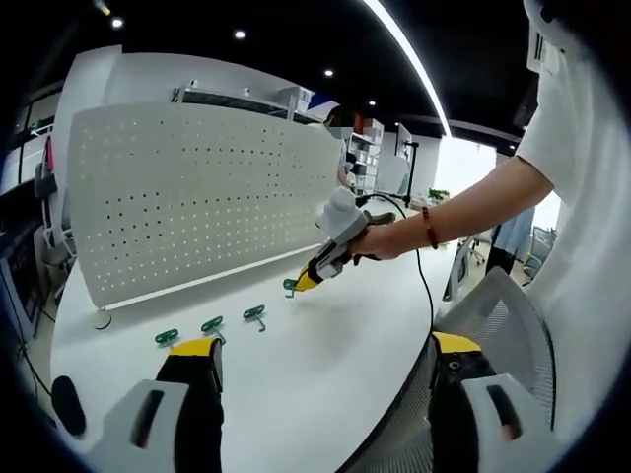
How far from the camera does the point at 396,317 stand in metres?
0.383

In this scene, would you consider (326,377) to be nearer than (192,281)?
Yes

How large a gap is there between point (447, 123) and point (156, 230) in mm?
5250

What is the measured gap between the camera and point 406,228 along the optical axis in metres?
0.292

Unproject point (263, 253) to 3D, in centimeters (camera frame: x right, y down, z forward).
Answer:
(-14.8, 3.2, 52.8)

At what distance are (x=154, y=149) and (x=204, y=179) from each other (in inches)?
4.88

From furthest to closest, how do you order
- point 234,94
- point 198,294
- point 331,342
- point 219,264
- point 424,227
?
point 234,94 > point 219,264 > point 198,294 > point 331,342 > point 424,227

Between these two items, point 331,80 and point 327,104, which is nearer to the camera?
point 331,80

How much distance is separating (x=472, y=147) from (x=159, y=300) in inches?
254.19

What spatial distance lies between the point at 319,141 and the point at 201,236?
403 millimetres

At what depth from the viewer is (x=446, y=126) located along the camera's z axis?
3.740 meters

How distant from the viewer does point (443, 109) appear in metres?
2.938

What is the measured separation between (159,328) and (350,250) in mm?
358

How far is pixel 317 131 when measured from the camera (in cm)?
53.0

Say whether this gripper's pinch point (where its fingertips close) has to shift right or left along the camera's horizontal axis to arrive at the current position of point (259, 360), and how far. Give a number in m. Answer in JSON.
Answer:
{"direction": "left", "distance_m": 0.085}

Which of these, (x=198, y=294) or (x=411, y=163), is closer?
(x=198, y=294)

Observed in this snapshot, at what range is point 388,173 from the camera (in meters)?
5.162

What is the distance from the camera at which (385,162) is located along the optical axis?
5.150m

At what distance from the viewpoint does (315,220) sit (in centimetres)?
64.7

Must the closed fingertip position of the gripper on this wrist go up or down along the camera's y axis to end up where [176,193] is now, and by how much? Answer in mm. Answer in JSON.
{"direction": "up", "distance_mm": 139}

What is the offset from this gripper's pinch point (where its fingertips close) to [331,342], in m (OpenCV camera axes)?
(0.020, 0.113, 0.186)

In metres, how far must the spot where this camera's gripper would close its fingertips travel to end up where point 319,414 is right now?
0.168

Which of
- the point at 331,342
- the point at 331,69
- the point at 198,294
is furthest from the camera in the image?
the point at 331,69

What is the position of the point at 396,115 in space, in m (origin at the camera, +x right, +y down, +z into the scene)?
(1.976, -3.270, 4.452)

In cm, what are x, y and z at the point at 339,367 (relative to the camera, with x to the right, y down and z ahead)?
(2.7, 18.3, 26.3)

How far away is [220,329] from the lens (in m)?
0.294

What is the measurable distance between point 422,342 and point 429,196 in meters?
4.112
